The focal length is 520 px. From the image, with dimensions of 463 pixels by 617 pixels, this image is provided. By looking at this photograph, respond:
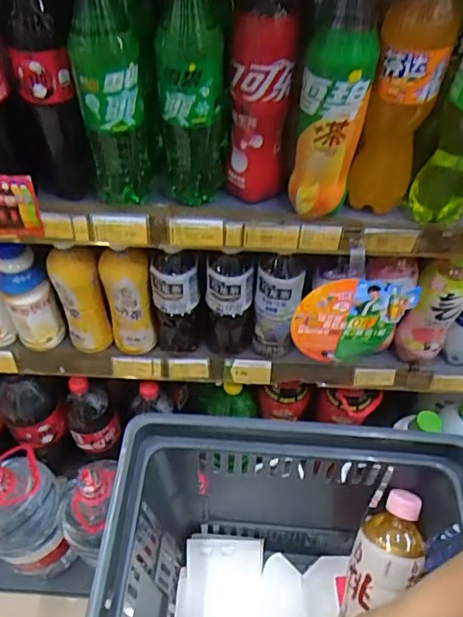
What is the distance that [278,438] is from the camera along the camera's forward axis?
19.35 inches

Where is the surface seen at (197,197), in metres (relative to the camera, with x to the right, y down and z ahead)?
(-0.038, -0.124, 0.584)

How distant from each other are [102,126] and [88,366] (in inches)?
16.07

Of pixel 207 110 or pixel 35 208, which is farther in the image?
pixel 35 208

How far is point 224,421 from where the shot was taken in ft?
1.576

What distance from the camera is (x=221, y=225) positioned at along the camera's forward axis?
1.844ft

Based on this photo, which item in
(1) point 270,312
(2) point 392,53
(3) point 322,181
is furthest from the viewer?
(1) point 270,312

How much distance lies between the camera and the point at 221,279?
2.168ft

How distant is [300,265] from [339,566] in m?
0.370

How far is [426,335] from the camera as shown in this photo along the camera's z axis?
735 mm

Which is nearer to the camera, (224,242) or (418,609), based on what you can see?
(418,609)

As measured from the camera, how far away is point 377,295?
548mm

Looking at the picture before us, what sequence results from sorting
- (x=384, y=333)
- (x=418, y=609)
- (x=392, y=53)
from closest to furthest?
(x=418, y=609) < (x=392, y=53) < (x=384, y=333)

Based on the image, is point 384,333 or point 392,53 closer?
point 392,53

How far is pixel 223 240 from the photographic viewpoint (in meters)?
0.574

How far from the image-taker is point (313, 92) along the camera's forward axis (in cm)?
46.7

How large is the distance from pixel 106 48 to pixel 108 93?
36 mm

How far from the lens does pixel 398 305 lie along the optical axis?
55.7cm

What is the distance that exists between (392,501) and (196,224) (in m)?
0.343

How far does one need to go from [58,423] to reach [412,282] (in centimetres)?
62.8

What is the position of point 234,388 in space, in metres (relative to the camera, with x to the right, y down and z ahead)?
(0.005, 0.128, 0.822)

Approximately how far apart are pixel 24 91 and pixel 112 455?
2.283 feet

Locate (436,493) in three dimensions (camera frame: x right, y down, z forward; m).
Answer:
(0.193, 0.175, 0.495)
